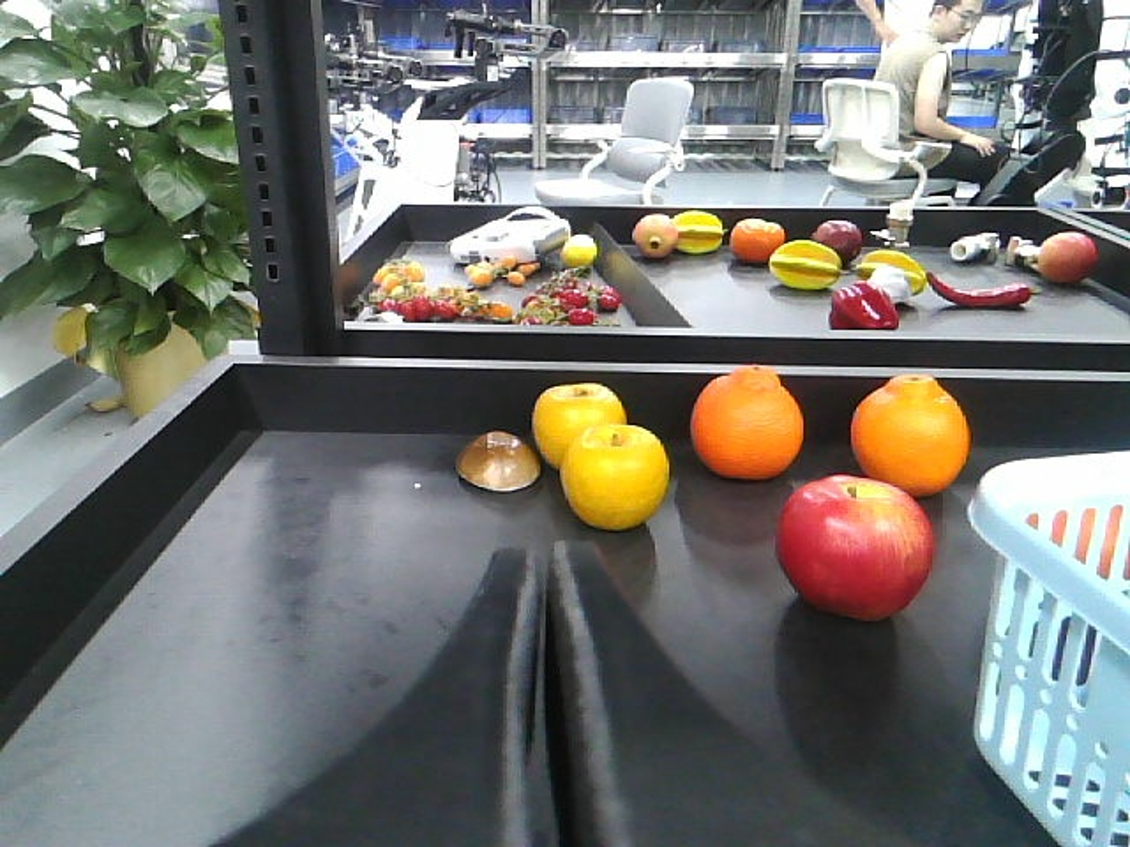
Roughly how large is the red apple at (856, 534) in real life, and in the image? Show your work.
True size ≈ 8.9 cm
Opposite edges: (837, 612), (870, 480)
Apparent size = √((870 - 837)² + (612 - 480)²) = 136 px
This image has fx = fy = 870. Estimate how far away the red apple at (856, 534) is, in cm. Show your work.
Distance = focal length × true size / apparent size = 870 × 8.9 / 136 = 56.9 cm
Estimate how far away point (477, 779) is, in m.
0.065
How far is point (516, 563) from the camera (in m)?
0.114
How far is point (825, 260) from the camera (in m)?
1.297
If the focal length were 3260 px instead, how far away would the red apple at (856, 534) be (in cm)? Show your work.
Distance = focal length × true size / apparent size = 3260 × 8.9 / 136 = 213.3 cm
